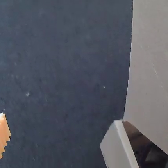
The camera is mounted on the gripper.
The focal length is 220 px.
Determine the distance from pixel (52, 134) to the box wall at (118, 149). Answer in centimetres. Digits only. 9.6
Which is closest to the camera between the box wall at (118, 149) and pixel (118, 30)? box wall at (118, 149)
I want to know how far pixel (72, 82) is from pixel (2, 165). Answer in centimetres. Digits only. 13.7
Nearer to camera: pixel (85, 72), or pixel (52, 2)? pixel (85, 72)
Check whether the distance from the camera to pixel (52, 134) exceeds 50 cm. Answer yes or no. No.
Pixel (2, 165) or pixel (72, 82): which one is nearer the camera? pixel (2, 165)
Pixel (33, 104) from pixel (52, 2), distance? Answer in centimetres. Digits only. 17.9
